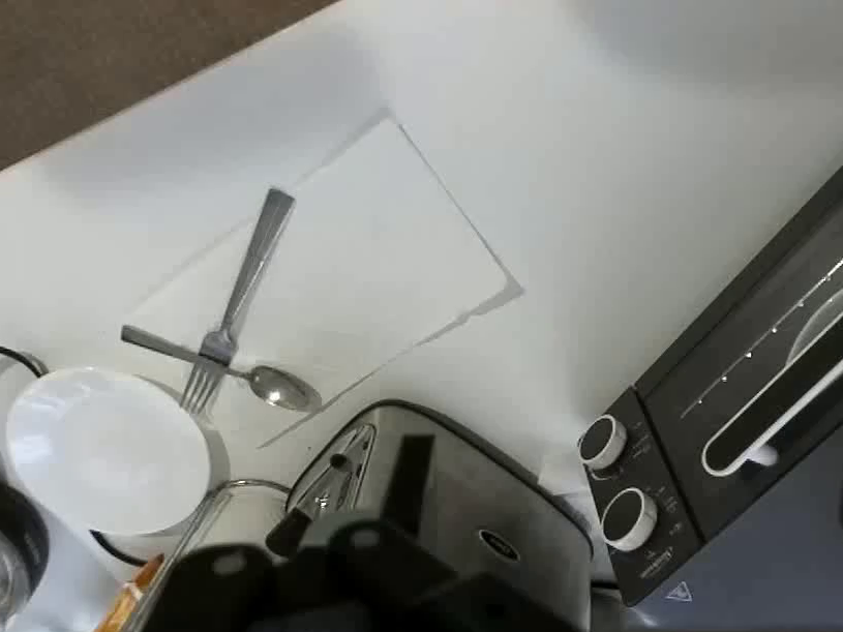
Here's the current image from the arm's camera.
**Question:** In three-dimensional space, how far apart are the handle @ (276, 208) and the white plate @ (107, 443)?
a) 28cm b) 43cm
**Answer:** a

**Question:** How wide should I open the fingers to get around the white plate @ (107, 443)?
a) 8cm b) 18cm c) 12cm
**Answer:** b

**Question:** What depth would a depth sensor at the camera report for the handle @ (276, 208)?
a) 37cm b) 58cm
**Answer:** b

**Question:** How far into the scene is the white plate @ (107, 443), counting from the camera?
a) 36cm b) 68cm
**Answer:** b

